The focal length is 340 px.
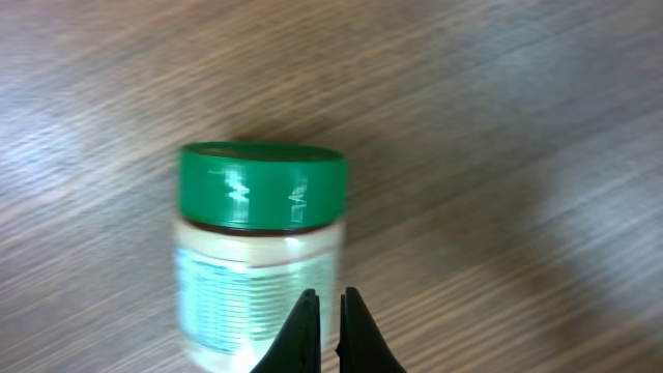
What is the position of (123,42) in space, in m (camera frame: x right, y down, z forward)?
(-0.094, -0.065, 0.150)

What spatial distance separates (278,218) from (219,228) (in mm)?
22

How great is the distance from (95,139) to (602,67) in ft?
0.886

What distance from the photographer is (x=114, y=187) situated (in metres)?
0.163

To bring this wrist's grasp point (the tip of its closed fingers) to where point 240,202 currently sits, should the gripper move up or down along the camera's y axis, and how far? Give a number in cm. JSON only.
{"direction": "up", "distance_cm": 2.8}

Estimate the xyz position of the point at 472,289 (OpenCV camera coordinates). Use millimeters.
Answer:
(88, 63, 208)

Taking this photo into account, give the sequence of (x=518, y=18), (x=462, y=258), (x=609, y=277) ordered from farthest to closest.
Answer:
(x=609, y=277), (x=462, y=258), (x=518, y=18)

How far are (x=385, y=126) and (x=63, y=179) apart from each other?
16.0cm

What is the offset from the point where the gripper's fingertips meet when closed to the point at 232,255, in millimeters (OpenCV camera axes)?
(-35, -9, 26)

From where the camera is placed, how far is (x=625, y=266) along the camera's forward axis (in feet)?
0.733

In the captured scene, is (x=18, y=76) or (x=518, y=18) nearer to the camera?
(x=18, y=76)

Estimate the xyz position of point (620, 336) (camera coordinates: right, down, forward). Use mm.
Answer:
(204, 105, 236)

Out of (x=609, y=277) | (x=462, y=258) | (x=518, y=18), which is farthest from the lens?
(x=609, y=277)

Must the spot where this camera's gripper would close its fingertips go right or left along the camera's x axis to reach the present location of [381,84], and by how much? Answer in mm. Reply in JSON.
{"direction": "right", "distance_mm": 26}

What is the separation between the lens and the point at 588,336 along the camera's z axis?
0.762ft

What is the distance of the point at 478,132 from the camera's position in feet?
0.608

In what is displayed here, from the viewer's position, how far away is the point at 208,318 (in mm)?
127

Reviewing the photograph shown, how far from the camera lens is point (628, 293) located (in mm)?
229

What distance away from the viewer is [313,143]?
0.173 metres

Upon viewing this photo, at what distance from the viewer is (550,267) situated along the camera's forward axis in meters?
0.214

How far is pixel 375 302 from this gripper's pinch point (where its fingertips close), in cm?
11.3

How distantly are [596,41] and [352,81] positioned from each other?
0.459ft

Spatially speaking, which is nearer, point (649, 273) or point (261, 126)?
point (261, 126)

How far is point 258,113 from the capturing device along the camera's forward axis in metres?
0.165

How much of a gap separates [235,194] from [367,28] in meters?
0.106

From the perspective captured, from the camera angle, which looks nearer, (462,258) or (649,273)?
(462,258)

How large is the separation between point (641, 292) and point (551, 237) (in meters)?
0.090
